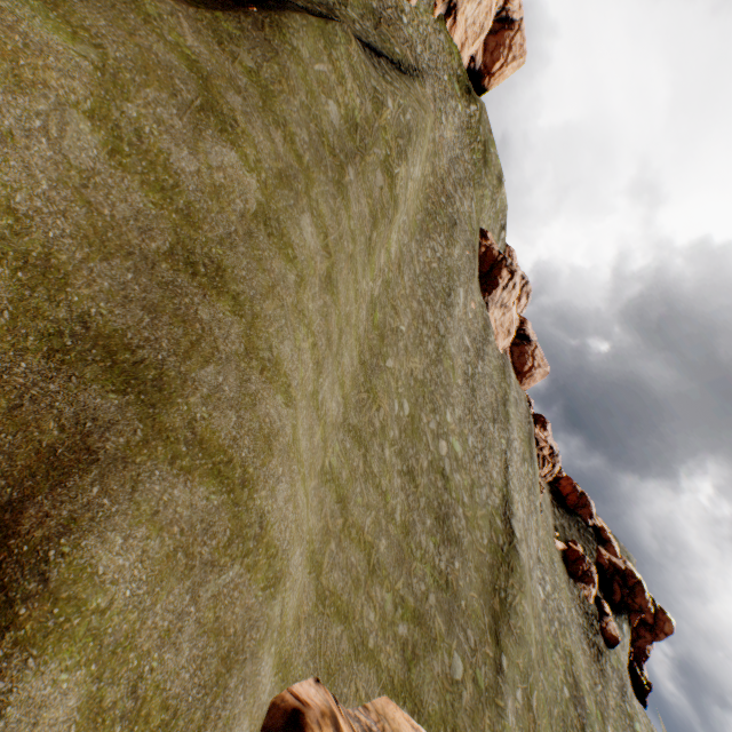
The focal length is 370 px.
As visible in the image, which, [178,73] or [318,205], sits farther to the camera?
[318,205]

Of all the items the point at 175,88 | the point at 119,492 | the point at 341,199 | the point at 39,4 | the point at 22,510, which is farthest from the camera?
the point at 341,199

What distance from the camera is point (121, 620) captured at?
257 inches

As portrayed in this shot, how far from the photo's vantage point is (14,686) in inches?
203

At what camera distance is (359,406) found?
1947 cm

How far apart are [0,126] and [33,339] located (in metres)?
3.86

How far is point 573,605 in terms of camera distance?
48125mm

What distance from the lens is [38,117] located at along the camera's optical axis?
7066mm

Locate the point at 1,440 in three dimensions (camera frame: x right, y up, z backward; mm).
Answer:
(-6007, -1235, -6035)

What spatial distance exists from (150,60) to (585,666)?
61.5m

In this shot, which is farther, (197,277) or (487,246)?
(487,246)

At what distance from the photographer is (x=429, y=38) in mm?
42781

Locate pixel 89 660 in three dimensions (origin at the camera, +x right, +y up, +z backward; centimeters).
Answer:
(-459, -489, -608)

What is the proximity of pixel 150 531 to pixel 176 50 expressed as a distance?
1246 centimetres

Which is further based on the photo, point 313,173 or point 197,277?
point 313,173

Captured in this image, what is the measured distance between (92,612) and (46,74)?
997 centimetres

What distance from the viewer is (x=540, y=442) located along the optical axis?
53625 mm

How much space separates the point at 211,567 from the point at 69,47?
451 inches

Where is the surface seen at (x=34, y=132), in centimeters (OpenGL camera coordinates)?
(-635, 449, -702)

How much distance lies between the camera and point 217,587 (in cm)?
821

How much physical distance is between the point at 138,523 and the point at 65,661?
2077 millimetres

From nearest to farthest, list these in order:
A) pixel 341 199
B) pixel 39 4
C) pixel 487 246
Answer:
1. pixel 39 4
2. pixel 341 199
3. pixel 487 246

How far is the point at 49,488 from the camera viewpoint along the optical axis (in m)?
6.22
